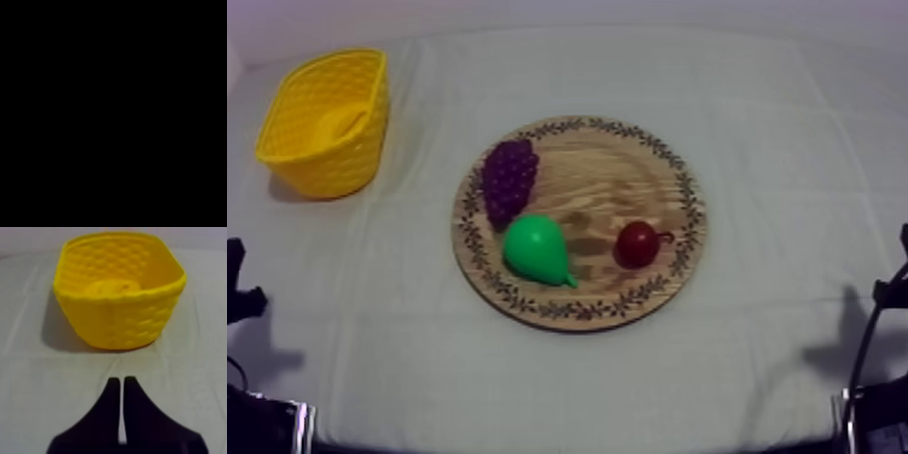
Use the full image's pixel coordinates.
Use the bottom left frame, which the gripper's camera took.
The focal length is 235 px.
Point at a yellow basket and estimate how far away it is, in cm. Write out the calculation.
Pixel: (120, 318)
Endpoints: (53, 290), (182, 290)
Size in the image = 182 - 53 = 129 px
Real size ~ 17.6 cm
Distance = focal length * real size / size in the image = 235 * 17.6 / 129 = 32.1 cm
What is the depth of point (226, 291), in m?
0.49
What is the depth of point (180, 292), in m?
0.31
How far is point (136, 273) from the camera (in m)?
0.49
